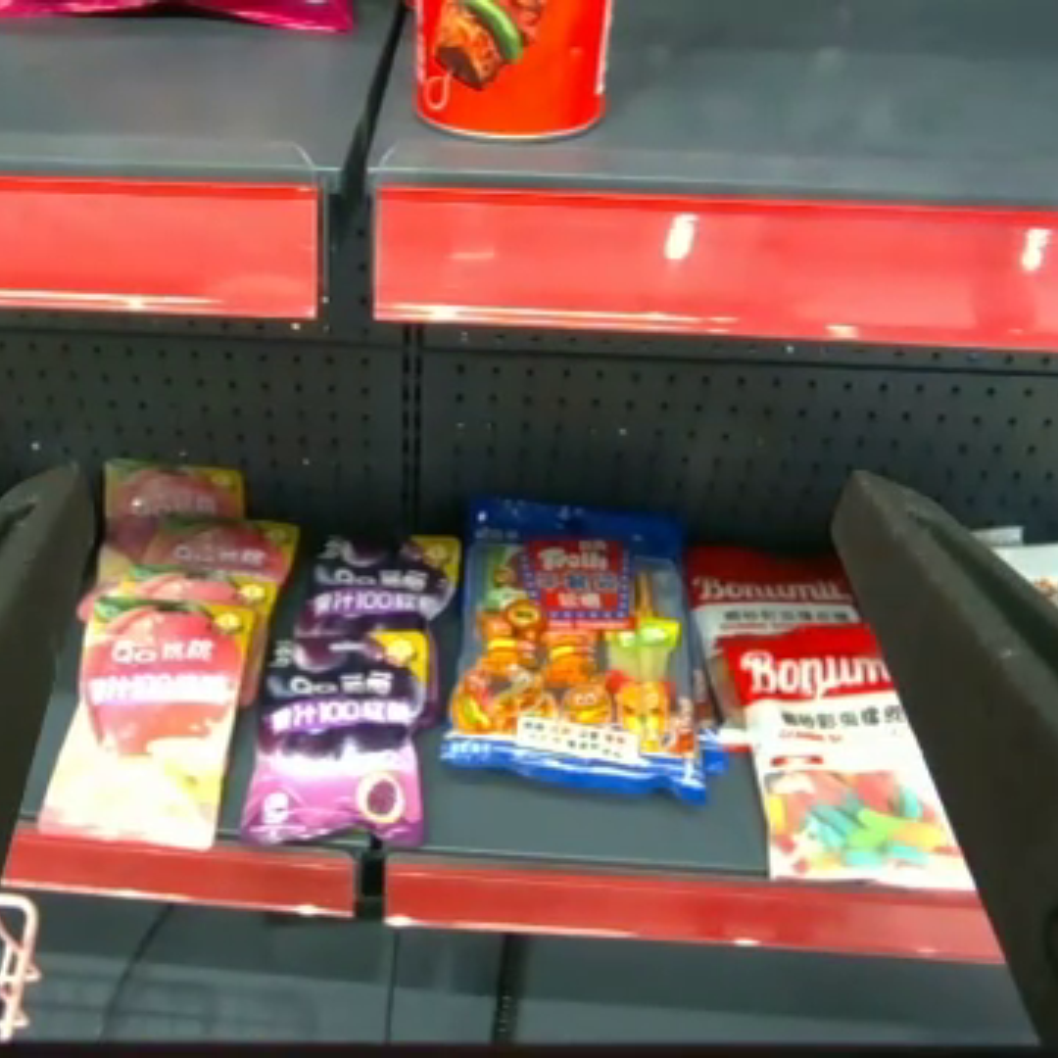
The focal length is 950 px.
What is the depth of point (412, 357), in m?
0.677
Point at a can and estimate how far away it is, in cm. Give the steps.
Pixel: (512, 54)
Edges: (418, 70), (603, 70)
Size in the image = 603 − 418 = 185 px
Physical size ≈ 6.0 cm
Distance from the camera = focal length × physical size ÷ size in the image = 950 × 6.0 ÷ 185 = 30.8 cm
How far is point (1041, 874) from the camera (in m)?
0.088
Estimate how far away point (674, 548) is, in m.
0.711
